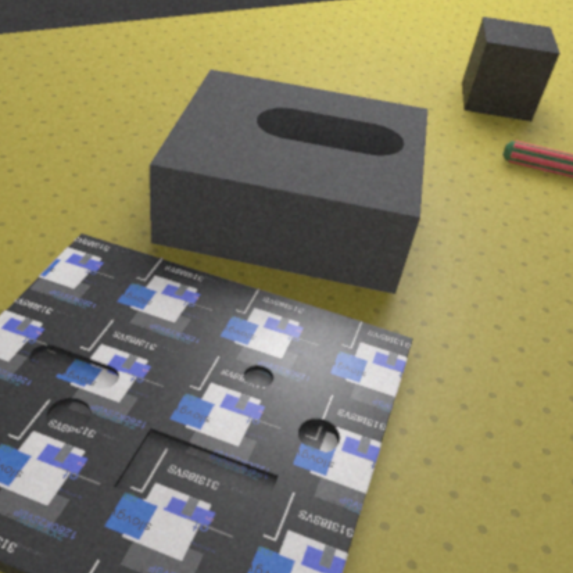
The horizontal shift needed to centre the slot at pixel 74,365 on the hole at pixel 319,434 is 11.1cm.
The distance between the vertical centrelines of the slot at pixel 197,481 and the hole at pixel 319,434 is 5.5cm.
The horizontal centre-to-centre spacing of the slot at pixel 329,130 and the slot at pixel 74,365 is 19.6cm.
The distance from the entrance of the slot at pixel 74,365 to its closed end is 0.4cm.
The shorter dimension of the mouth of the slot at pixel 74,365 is 1.4cm.
